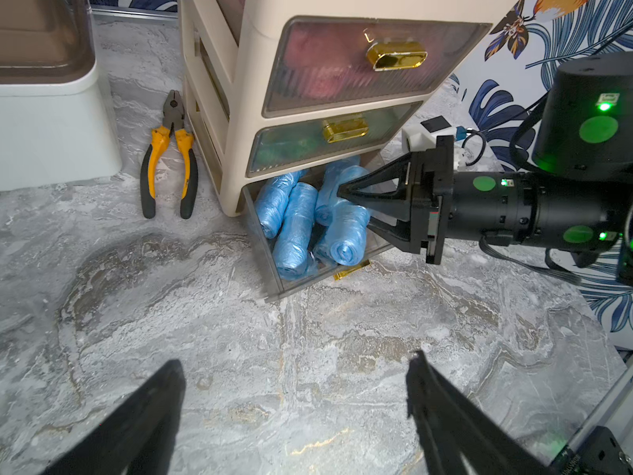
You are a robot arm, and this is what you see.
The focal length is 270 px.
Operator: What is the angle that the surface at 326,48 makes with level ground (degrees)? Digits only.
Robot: 89
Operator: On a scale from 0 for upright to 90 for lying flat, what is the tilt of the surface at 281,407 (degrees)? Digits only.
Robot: 90
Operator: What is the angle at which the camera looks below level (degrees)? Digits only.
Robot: 59
